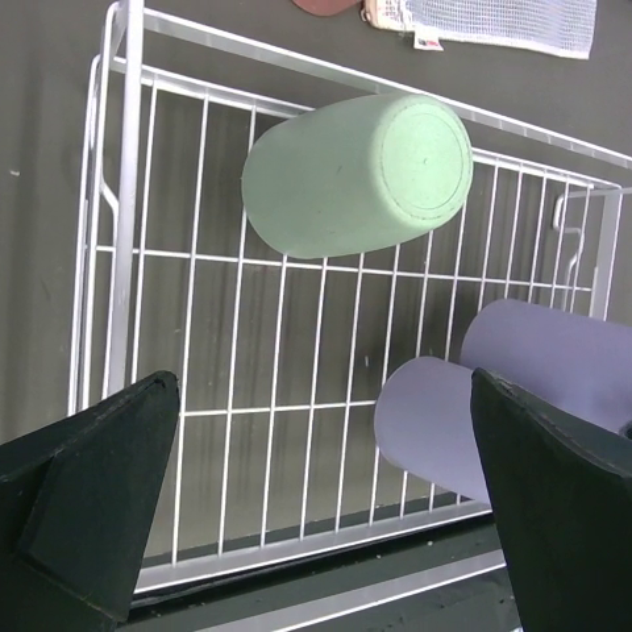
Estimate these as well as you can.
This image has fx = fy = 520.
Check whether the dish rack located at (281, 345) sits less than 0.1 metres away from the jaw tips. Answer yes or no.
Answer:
No.
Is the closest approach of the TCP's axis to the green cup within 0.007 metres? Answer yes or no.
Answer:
No.
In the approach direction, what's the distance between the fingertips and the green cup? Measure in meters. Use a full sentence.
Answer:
The along-axis distance from the fingertips to the green cup works out to 0.085 metres.
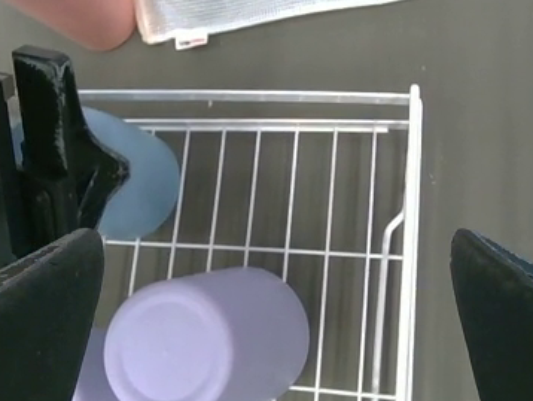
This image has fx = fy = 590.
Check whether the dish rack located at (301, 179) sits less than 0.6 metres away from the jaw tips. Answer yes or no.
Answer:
Yes.
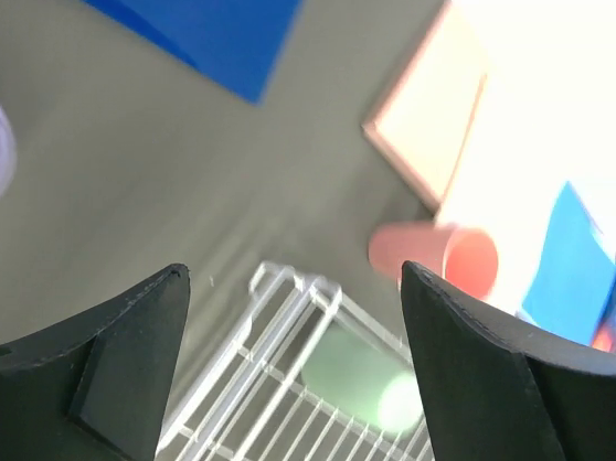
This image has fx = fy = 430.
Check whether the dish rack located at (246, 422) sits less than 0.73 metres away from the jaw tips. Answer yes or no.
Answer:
Yes.
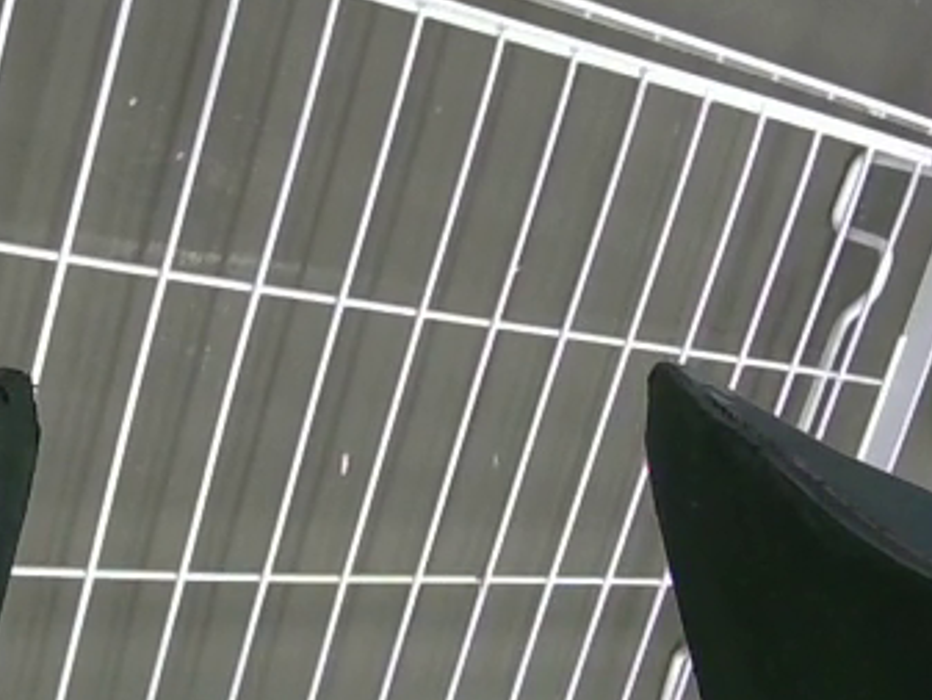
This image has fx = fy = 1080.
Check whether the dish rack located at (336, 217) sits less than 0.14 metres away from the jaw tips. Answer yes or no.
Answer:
No.
